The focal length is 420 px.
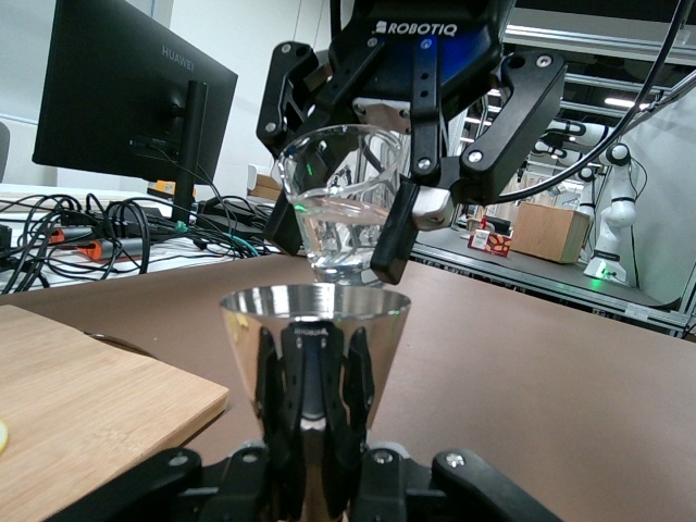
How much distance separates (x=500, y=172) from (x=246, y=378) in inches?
5.59

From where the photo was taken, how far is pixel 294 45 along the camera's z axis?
233mm

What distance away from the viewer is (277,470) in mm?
100

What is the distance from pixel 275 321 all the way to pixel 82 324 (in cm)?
40.7

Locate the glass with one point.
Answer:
[342, 208]

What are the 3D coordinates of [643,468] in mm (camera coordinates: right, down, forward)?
(275, 191, 394)

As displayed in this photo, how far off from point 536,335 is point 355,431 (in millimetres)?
767

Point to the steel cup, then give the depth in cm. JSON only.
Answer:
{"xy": [315, 325], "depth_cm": 9.3}

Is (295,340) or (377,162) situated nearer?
(295,340)

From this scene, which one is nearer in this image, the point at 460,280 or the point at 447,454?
the point at 447,454

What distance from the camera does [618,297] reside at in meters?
1.699

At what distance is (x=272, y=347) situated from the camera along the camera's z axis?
94 millimetres

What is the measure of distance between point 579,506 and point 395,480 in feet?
0.979

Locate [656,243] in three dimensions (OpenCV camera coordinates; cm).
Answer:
(152.5, -11.3, 209.1)

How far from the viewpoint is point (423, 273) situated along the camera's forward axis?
3.760ft

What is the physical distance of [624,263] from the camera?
2256 mm

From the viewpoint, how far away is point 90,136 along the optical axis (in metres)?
0.771

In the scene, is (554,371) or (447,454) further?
(554,371)

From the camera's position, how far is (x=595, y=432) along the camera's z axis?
1.451ft
